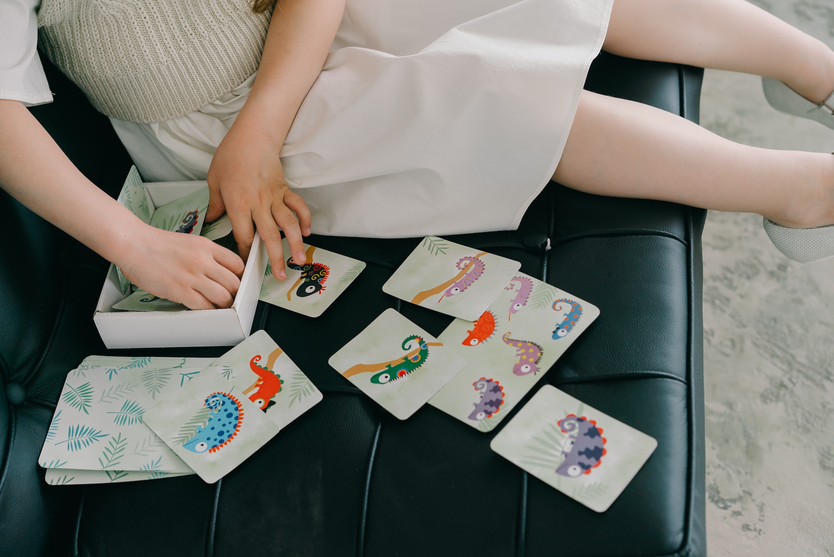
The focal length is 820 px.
In terms of depth, which comes first from the camera: the blue chameleon card at <574, 447> or pixel <243, 62>?
1) pixel <243, 62>
2) the blue chameleon card at <574, 447>
2)

What depth does the camera see the open box at <186, 320> at?
1) 54.5 in
2) 11.5 in
3) 5.3 in
4) 25.0 in
4)

Give me the depth of pixel <161, 435>.
1) 23.7 in
2) 13.4 in
1)

distance camera pixel <87, 403>
1) 24.5 in
2) 12.3 in
1)

